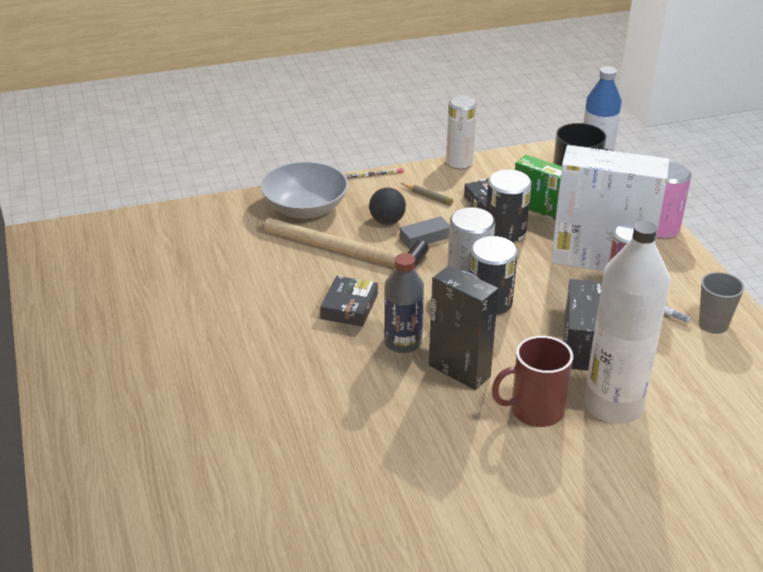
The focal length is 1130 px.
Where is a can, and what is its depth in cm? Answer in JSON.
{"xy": [461, 132], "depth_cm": 211.9}
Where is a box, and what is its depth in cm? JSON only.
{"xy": [463, 326], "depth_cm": 162.2}
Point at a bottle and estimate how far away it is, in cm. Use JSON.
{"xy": [403, 306], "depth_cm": 168.5}
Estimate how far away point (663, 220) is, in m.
1.964
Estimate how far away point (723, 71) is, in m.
4.055
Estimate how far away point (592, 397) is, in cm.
161.9
